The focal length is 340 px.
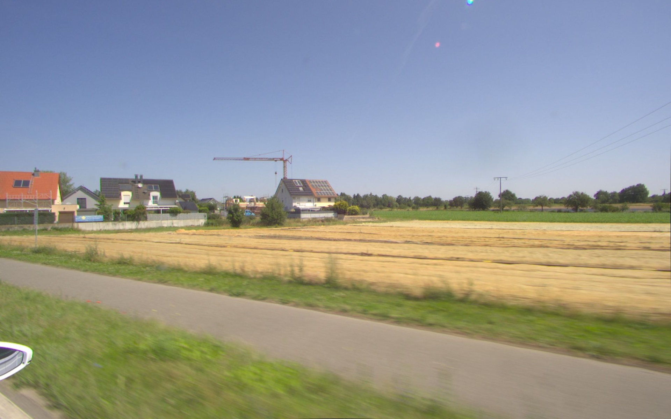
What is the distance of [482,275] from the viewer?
37.3 ft

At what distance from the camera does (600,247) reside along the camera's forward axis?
2344cm

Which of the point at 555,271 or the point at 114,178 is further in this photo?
the point at 114,178

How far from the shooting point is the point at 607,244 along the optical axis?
23.8m

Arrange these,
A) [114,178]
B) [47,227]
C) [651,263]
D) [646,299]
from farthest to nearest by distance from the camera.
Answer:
[114,178], [47,227], [651,263], [646,299]

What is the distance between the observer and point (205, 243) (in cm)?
2870

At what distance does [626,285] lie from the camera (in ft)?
33.8

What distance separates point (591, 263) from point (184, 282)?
16039 millimetres

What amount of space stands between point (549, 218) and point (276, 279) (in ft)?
273

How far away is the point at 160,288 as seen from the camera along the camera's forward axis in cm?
913

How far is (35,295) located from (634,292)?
45.0 feet

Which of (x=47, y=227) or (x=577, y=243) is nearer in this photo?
(x=577, y=243)

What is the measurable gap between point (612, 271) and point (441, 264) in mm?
6117

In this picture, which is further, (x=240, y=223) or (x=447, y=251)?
(x=240, y=223)

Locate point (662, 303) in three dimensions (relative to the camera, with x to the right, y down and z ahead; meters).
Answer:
(7.01, 1.80, 7.36)

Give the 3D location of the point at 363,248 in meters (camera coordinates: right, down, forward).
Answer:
(1.90, 2.13, 23.12)

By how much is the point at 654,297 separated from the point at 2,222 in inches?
3026

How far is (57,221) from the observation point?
58.5m

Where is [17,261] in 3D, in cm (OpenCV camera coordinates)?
(-1365, 189, 1469)

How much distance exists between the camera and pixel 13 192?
62.6m

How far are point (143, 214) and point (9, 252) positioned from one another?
5235 centimetres

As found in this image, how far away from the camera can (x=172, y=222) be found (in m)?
68.2

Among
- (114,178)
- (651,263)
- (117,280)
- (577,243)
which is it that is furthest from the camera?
(114,178)
